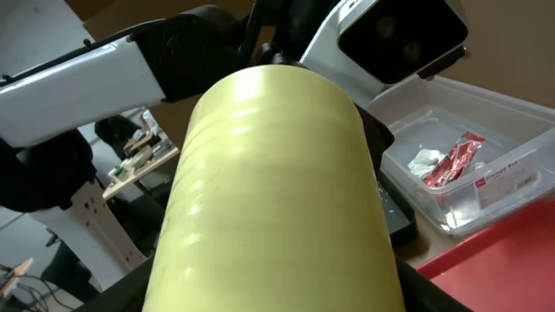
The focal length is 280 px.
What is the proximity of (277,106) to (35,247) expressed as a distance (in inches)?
156.16

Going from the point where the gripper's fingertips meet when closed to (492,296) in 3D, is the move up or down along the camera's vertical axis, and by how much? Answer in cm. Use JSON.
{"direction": "down", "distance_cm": 12.8}

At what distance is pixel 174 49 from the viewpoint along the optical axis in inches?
8.14

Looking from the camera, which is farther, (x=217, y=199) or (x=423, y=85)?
(x=423, y=85)

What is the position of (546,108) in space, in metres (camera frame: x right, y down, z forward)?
(0.338, -0.058, 0.347)

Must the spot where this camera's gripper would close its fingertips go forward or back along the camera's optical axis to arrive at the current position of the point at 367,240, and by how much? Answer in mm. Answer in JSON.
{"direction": "back", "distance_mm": 30}

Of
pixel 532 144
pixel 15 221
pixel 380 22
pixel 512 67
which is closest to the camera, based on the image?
pixel 380 22

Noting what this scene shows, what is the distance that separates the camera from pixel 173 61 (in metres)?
0.21

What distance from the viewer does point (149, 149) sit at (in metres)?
2.76

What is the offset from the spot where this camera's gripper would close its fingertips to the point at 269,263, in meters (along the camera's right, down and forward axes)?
(-0.001, -0.014, -0.041)

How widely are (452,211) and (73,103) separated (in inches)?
17.65

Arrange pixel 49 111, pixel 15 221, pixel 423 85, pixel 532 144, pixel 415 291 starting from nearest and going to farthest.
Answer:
pixel 415 291 < pixel 49 111 < pixel 532 144 < pixel 423 85 < pixel 15 221

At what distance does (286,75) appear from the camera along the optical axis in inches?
3.36

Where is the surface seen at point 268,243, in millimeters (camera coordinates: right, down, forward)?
(-1, 18, 56)

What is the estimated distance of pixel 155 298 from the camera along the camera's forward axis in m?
0.06

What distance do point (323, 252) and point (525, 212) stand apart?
17.28 inches

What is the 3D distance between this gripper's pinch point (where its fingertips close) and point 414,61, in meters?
0.11

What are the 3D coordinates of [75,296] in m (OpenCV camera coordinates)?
(-1.587, 1.126, 2.213)

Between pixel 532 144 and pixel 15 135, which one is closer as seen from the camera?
pixel 15 135

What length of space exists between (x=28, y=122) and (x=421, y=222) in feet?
1.67

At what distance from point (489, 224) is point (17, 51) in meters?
3.93

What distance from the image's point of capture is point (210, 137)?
7.8cm

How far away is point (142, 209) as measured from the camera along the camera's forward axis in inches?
113.88

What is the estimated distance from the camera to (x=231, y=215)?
61mm

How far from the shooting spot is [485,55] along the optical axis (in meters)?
0.55

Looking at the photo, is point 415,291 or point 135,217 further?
point 135,217

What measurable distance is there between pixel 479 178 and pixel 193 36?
0.35 meters
